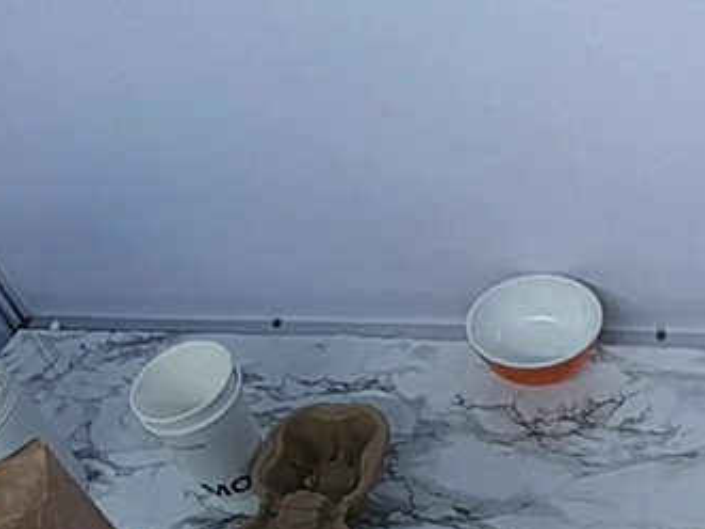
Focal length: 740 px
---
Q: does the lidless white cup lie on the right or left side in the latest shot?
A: left
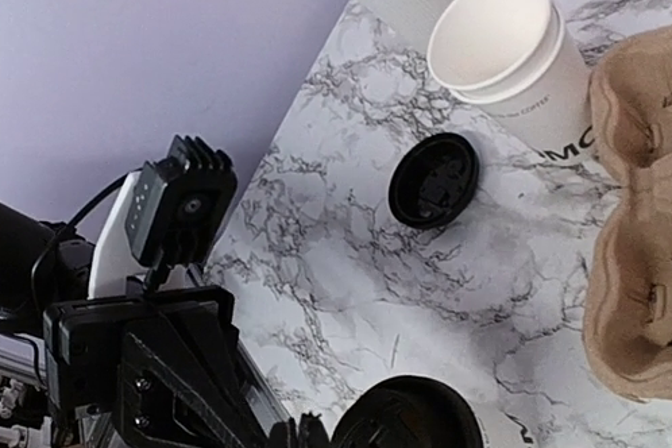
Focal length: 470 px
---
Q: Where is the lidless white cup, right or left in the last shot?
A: right
